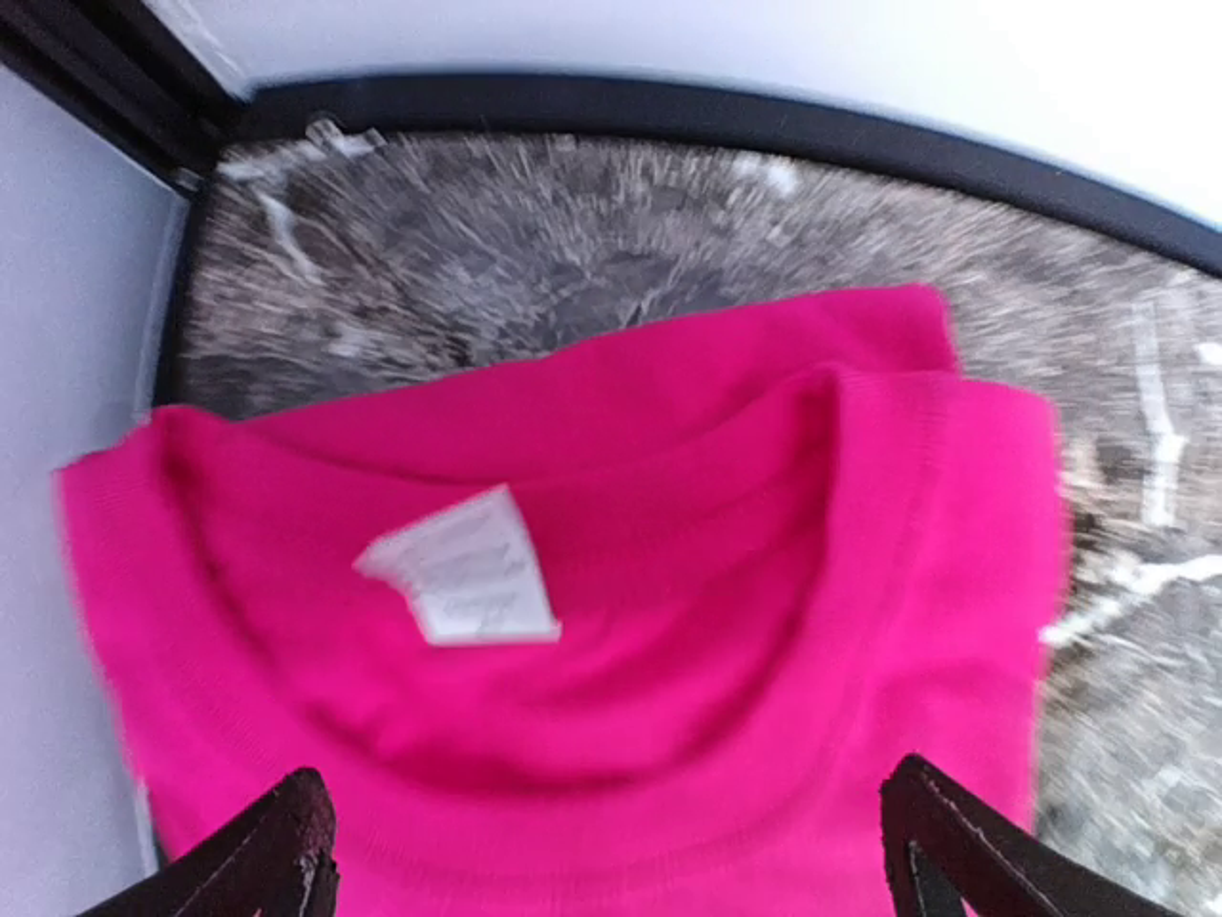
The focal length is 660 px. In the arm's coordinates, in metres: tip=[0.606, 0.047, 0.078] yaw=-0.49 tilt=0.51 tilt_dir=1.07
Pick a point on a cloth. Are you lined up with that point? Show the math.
Cloth: pixel (795, 524)
Going straight down, the gripper lands at: (608, 753)
Error right in the picture ≈ 0.037 m
Error up in the picture ≈ 0.045 m
Picture right, in the arm's axes = (cos(yaw), sin(yaw)) = (cos(-0.49), sin(-0.49)) = (0.882, -0.471)
Picture up, in the arm's axes = (-sin(yaw), cos(yaw)) = (0.471, 0.882)
Move = error right × picture right + error up × picture up = 0.037 × (0.882, -0.471) + 0.045 × (0.471, 0.882) = (0.054, 0.022) m
Target = tip + move = (0.606, 0.047) + (0.054, 0.022) = (0.660, 0.069) m
Distance to move = √(0.054² + 0.022²) = 0.058 m
Lined up (within 0.02 m)? 0.058 ≥ 0.02, so no
